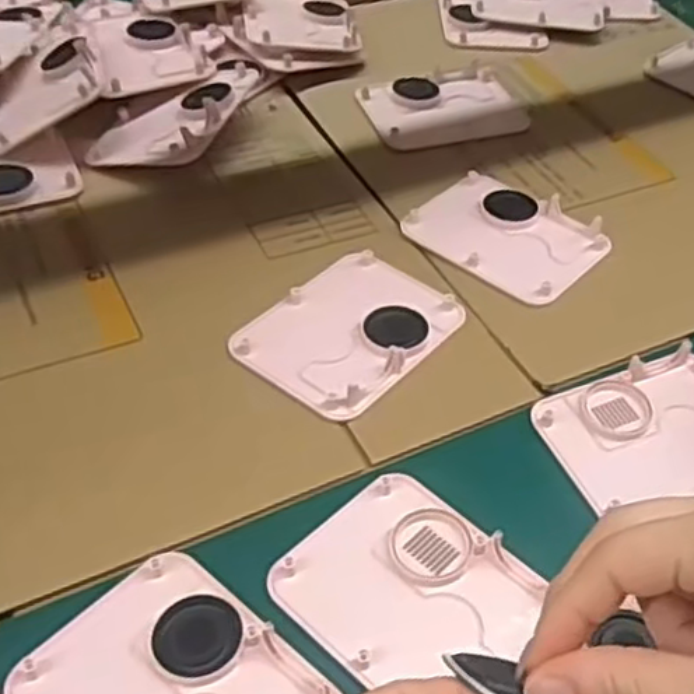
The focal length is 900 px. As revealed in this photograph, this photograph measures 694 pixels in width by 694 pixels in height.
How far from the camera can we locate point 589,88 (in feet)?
2.573

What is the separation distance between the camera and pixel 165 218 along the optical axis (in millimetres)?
634

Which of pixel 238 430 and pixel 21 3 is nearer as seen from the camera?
pixel 238 430

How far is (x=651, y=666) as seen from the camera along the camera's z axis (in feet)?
0.779

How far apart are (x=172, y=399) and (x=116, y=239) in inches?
5.80

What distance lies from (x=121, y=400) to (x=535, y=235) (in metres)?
0.294

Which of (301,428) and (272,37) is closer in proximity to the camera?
(301,428)

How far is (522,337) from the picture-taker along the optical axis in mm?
553

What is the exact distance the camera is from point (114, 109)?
70.0cm

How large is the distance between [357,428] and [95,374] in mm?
155

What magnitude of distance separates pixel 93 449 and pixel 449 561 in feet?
0.656

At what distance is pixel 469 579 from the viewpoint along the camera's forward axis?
17.15 inches

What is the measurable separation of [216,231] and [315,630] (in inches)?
11.94

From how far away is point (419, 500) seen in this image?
46.9 cm

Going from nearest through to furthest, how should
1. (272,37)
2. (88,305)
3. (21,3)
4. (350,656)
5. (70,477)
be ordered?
(350,656), (70,477), (88,305), (272,37), (21,3)

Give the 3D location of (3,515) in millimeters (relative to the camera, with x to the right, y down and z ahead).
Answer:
(-168, 83, 465)

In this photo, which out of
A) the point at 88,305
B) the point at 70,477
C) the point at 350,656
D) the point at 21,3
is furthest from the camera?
the point at 21,3

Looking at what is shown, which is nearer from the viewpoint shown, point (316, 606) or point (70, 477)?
point (316, 606)

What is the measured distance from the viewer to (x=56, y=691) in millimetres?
402

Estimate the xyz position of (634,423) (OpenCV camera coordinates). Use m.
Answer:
(0.167, 0.044, 0.510)

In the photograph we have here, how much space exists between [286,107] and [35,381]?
330 mm

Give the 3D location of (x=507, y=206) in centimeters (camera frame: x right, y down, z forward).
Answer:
(11.5, -10.0, 63.5)

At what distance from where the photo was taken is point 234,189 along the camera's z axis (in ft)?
2.175
